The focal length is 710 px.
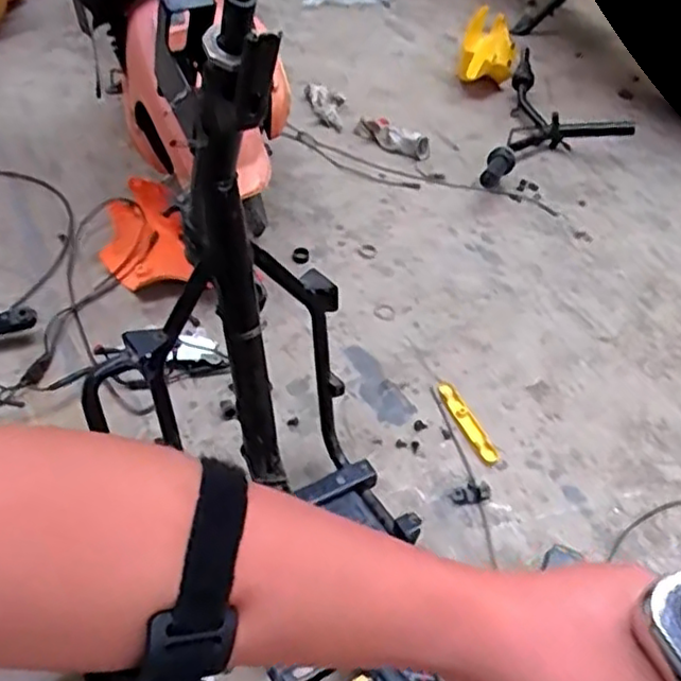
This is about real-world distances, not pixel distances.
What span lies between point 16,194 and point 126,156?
22.6 cm

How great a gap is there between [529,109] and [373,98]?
0.373 m

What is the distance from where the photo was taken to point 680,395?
109.9 centimetres

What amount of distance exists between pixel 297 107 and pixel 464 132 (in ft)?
1.297

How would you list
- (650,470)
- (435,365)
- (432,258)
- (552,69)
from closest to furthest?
(650,470) → (435,365) → (432,258) → (552,69)

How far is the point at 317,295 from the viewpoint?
0.809 metres

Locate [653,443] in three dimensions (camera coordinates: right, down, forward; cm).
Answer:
(45.6, 15.0, 103.0)

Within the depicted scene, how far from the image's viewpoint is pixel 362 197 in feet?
4.627

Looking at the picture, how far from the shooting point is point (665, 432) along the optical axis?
104.4 cm

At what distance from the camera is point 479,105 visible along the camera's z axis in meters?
1.673

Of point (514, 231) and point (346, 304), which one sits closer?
point (346, 304)

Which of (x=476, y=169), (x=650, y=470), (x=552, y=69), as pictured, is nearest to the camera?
(x=650, y=470)

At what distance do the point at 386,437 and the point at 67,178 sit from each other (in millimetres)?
829

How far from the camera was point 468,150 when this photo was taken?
155.6 cm

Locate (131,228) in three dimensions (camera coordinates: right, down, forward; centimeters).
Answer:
(-37.6, -20.1, 127.2)

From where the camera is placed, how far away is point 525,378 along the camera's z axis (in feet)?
3.590

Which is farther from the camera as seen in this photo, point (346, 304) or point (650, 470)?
point (346, 304)

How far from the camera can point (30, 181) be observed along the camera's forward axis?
131.6 cm

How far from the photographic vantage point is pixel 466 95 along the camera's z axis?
67.70 inches

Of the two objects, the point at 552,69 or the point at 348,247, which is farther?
the point at 552,69

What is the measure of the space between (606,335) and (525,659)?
963 mm

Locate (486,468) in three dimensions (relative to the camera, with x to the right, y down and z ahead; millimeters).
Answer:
(198, 174, 963)

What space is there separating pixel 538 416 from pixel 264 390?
45.4 cm
